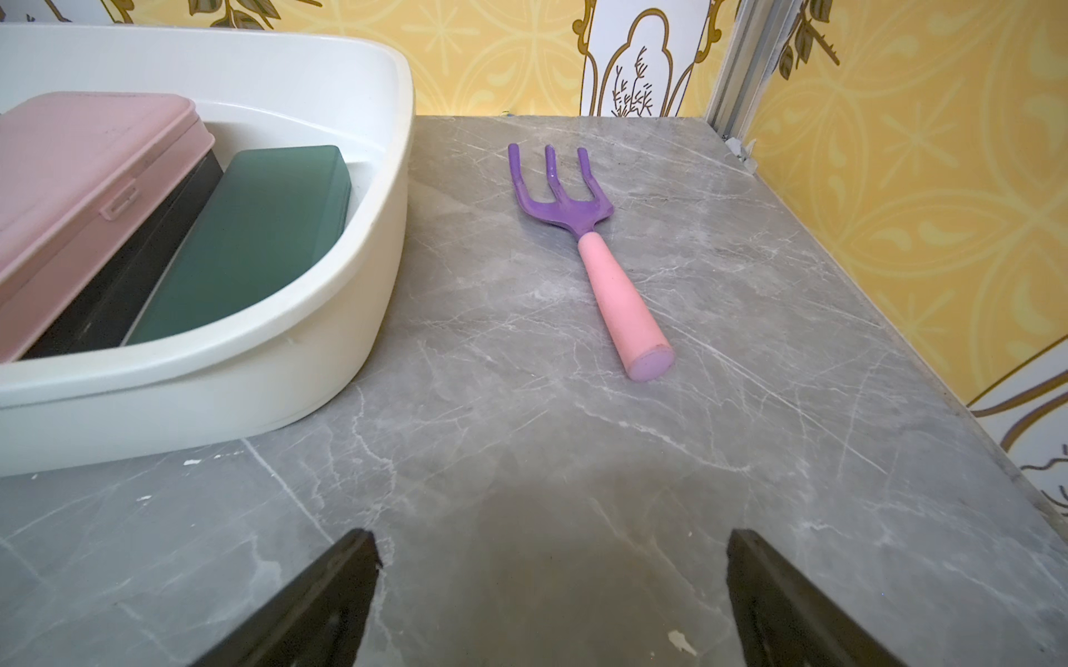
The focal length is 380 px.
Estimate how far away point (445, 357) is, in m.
0.21
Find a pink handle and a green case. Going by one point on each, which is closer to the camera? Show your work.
Pink handle: pixel (643, 348), depth ≈ 19.1 cm
Green case: pixel (268, 223), depth ≈ 21.9 cm
Depths: 19.1 < 21.9
Closer: pink handle
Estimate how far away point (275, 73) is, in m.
0.27
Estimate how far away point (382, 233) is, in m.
0.16
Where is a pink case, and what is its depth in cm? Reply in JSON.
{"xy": [98, 154], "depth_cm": 19.7}
